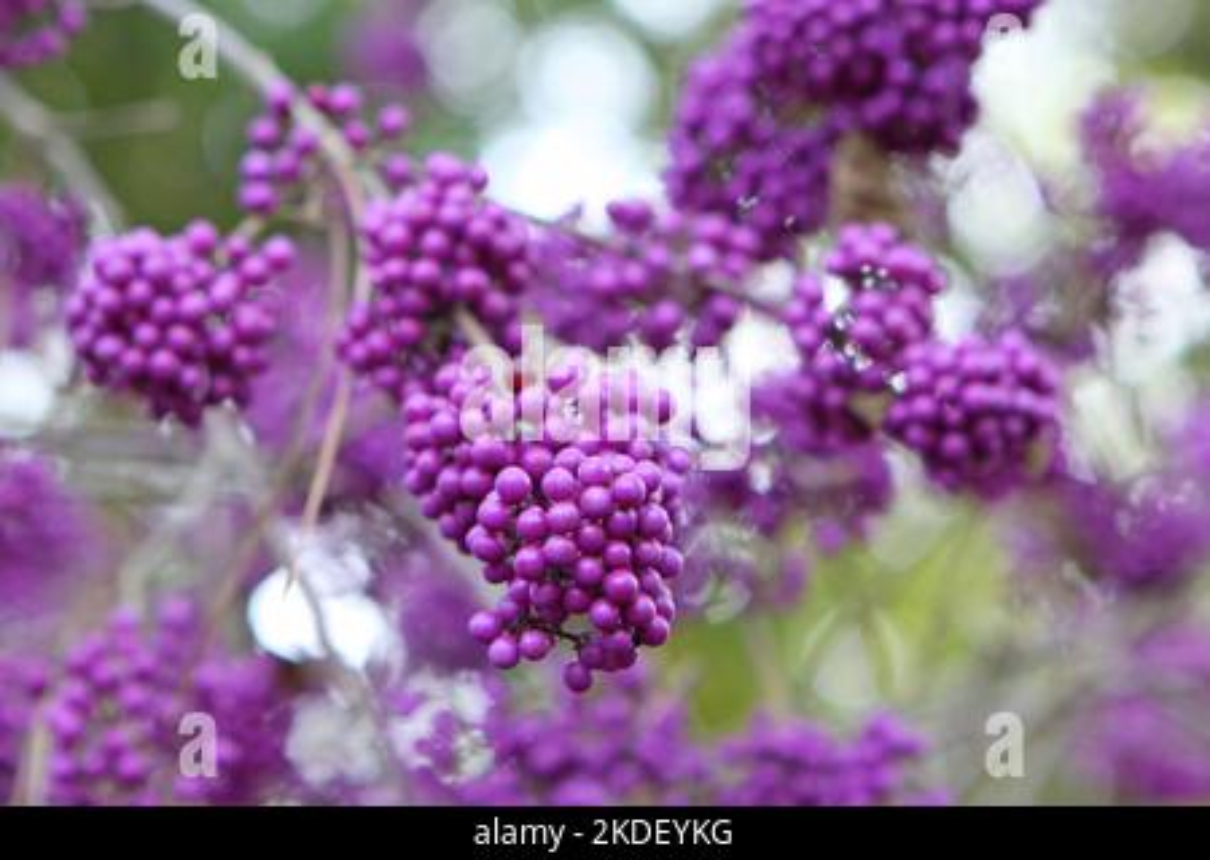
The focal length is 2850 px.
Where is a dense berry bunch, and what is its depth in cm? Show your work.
Pixel: (555, 511)
Edge pixels: (458, 366), (635, 654)
Apparent span = √((635 − 458)² + (654 − 366)²) = 338 px
Real span ≈ 3.6 cm
Depth = focal length × real span / apparent span = 2850 × 3.6 / 338 = 30.4 cm
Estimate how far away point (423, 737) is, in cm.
39.3
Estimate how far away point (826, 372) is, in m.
0.367
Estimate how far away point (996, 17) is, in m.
0.385
